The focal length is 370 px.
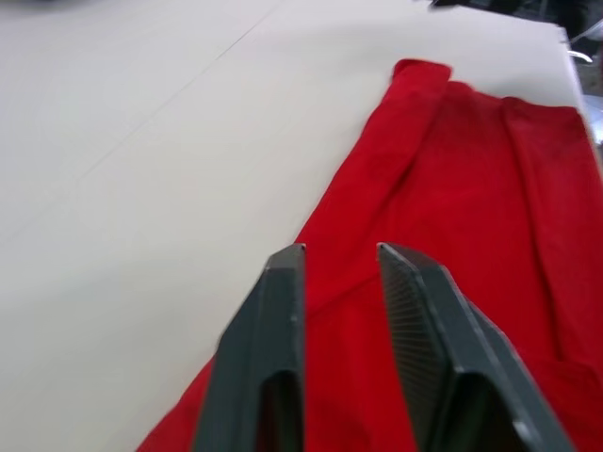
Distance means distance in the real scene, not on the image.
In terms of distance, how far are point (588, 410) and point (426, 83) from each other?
0.28 metres

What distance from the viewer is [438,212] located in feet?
0.76

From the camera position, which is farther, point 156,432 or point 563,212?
point 563,212

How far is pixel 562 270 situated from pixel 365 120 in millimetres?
177

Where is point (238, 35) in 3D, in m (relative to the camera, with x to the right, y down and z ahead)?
(-0.069, -0.209, 0.406)

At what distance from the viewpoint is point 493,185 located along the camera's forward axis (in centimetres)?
25.2

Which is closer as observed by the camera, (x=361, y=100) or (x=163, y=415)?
(x=163, y=415)

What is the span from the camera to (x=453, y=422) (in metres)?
0.06

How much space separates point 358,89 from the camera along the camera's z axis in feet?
1.11

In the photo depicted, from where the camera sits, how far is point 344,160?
0.27 metres

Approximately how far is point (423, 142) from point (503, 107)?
0.10m

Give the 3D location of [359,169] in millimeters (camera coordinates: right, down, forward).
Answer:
(39, -38, 253)

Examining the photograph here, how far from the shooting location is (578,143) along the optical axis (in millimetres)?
297

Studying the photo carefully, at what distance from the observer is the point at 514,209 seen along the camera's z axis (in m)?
0.24

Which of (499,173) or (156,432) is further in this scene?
(499,173)

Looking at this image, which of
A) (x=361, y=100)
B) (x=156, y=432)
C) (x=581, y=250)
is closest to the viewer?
(x=156, y=432)

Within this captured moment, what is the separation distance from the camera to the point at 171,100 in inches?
12.20

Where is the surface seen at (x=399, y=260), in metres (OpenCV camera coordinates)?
(0.021, 0.008, 0.082)

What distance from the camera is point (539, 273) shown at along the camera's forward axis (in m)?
0.21

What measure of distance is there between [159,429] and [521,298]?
0.19 m

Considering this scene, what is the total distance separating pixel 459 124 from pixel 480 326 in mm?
281

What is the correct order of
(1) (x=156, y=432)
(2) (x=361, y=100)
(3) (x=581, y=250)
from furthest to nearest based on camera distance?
(2) (x=361, y=100) > (3) (x=581, y=250) > (1) (x=156, y=432)
